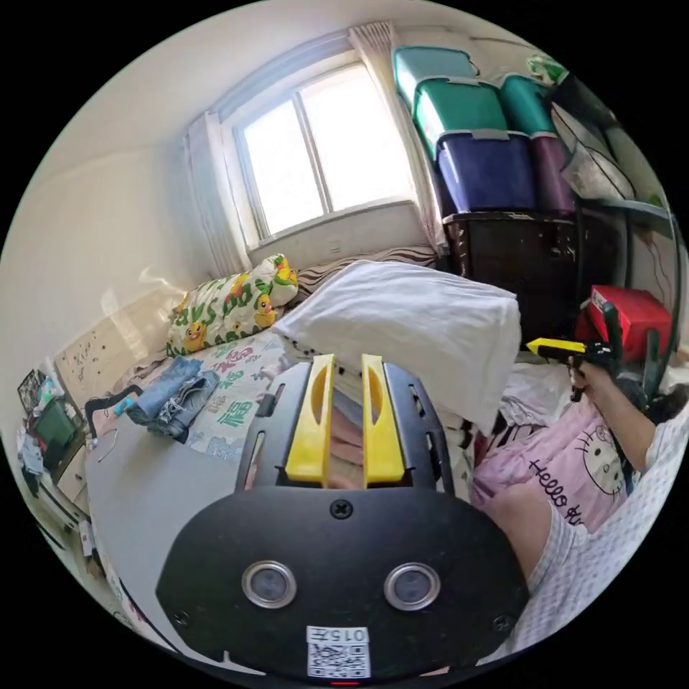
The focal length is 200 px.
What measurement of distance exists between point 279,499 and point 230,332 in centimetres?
123.6

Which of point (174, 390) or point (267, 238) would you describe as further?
point (267, 238)

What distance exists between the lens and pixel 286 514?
4.4 centimetres

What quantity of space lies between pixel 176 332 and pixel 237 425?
3.891 ft

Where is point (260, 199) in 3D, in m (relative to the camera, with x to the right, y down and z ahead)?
(-0.805, -1.423, 1.454)

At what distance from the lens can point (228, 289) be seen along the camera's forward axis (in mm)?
1171

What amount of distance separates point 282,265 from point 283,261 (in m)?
0.04

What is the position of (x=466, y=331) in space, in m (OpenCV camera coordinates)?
(0.131, -0.022, 0.199)

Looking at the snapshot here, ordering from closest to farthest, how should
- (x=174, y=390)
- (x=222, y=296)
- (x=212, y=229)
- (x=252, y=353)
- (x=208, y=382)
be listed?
1. (x=174, y=390)
2. (x=208, y=382)
3. (x=252, y=353)
4. (x=222, y=296)
5. (x=212, y=229)

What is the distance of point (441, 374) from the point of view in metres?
0.20

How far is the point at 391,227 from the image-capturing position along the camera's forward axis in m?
1.21

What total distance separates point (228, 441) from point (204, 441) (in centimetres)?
8.7

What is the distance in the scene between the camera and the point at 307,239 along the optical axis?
1.43 meters

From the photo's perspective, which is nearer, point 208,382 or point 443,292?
point 443,292

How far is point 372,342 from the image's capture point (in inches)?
9.48

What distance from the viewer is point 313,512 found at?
0.147ft

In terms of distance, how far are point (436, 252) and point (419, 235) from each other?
0.811 feet

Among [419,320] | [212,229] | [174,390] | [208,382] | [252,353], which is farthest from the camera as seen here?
[212,229]

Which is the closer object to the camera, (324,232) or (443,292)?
(443,292)

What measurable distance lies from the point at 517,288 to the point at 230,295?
1.53 m

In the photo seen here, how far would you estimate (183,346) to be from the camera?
1.11 m

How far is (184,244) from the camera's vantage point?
1543 millimetres

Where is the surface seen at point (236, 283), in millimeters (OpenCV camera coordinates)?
(-728, -448, 1164)
